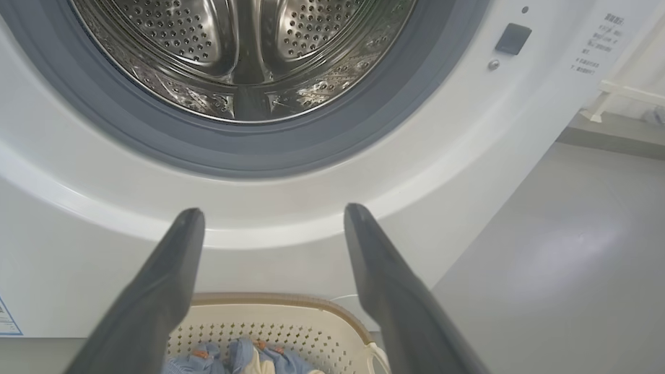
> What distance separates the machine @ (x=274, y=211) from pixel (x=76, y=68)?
~8.2 inches
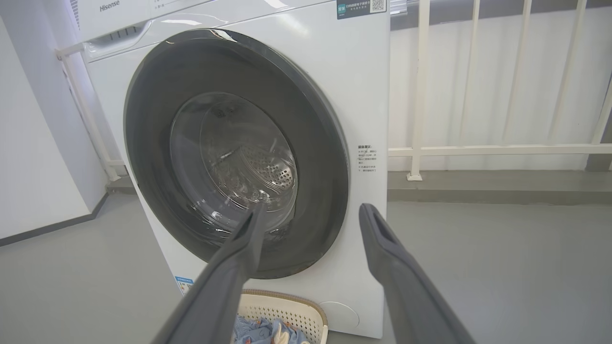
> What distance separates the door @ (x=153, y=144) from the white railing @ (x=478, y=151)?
~48.3 inches
